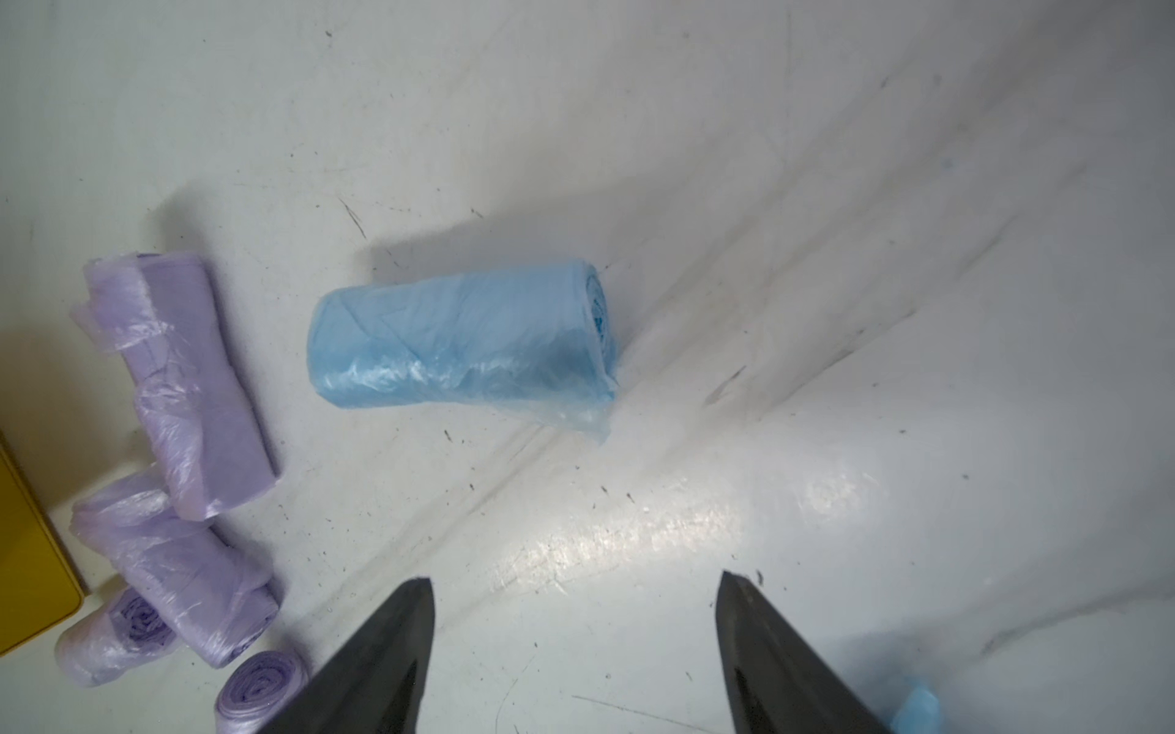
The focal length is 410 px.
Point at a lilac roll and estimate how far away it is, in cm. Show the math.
Location: (205, 589)
Edge pixels: (106, 487), (257, 637)
Size in pixels = sqrt((257 - 106)**2 + (637 - 487)**2) = 213 px
Physical size ~ 9.6 cm
Depth = focal length * physical size / size in pixels = 410 * 9.6 / 213 = 18.5 cm
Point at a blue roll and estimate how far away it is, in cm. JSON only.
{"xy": [503, 337], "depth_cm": 11.3}
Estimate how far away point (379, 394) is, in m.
0.13
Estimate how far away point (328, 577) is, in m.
0.20
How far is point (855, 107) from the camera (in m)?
0.11
